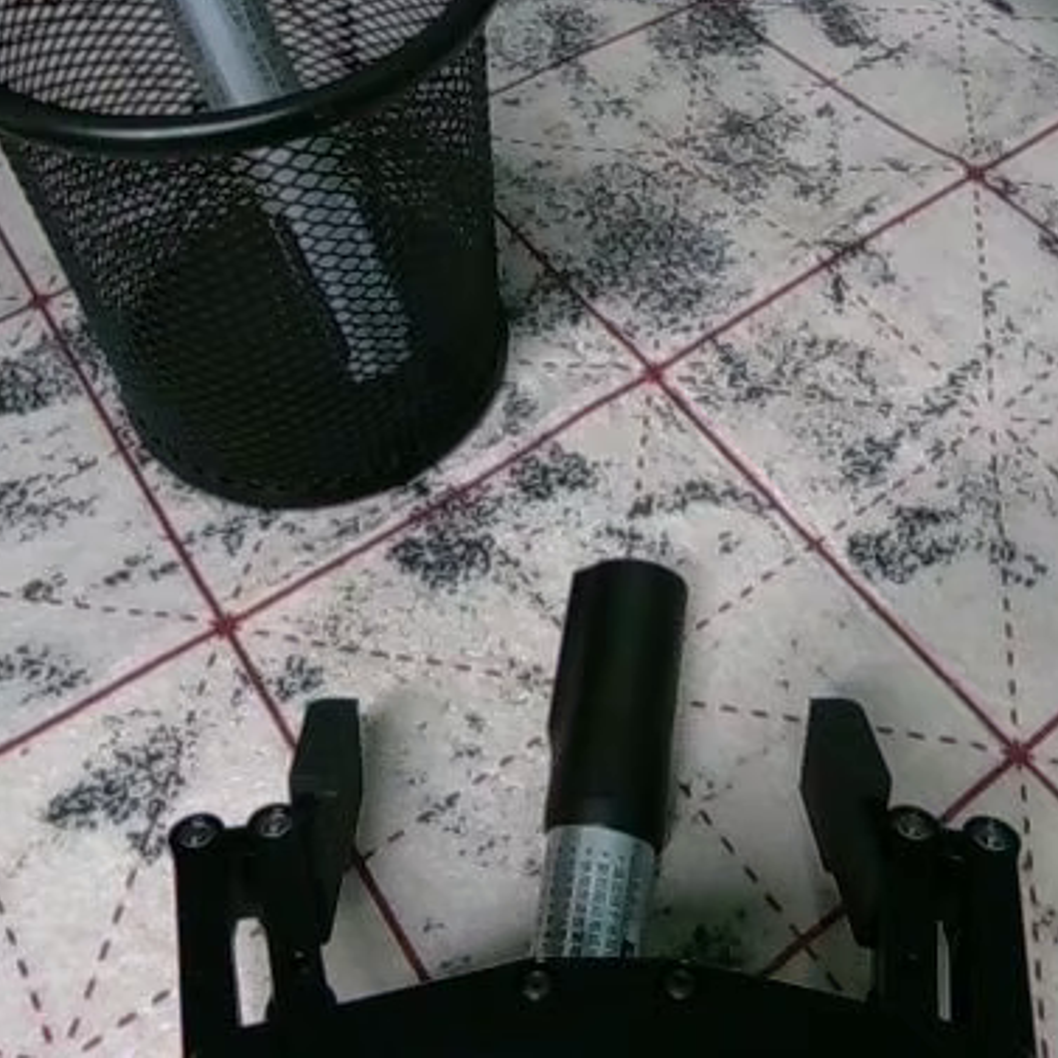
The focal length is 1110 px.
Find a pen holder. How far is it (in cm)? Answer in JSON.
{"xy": [211, 231], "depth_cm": 16.3}
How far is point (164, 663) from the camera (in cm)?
19.8
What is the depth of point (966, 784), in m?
0.185
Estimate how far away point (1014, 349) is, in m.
0.239
